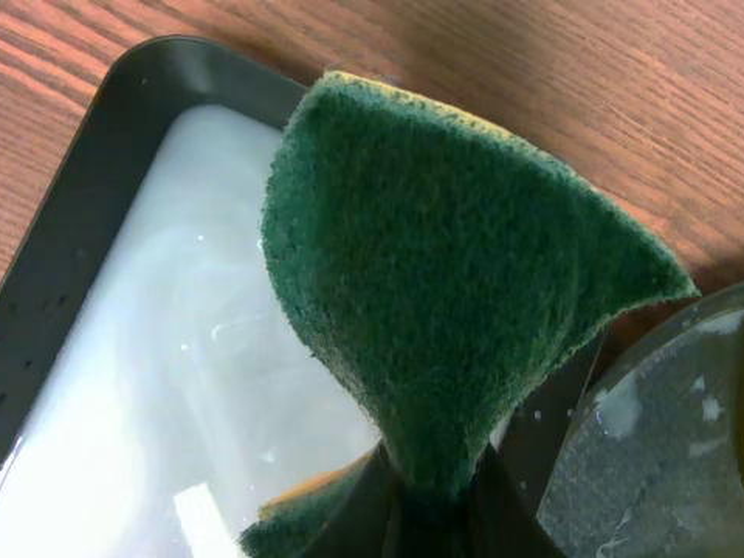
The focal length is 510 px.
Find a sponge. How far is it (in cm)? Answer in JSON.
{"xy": [445, 295], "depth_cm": 7.6}
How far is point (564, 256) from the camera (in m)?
0.079
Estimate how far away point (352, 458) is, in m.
0.200
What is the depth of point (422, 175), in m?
0.076
